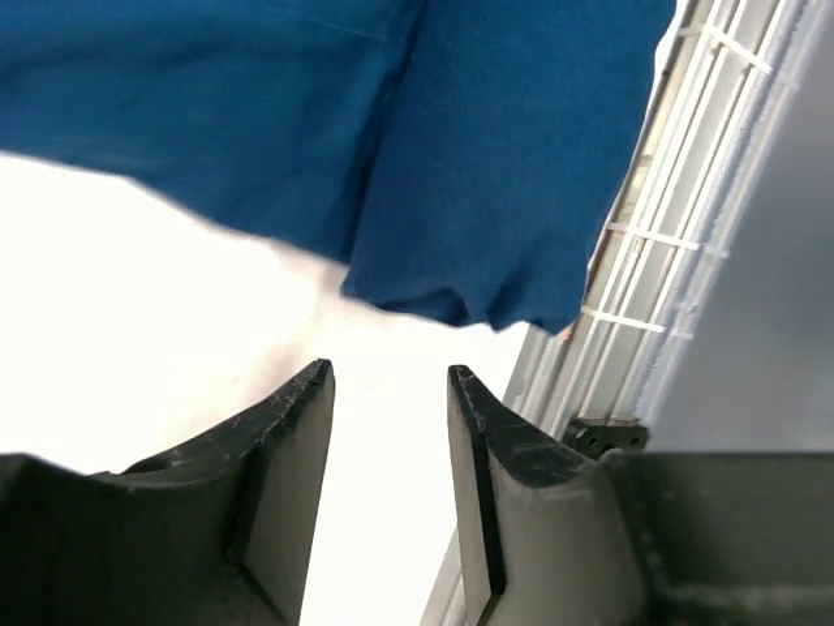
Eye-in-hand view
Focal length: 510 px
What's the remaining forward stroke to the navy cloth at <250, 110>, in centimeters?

5.5cm

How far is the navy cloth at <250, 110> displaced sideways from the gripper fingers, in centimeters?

3.9cm to the left

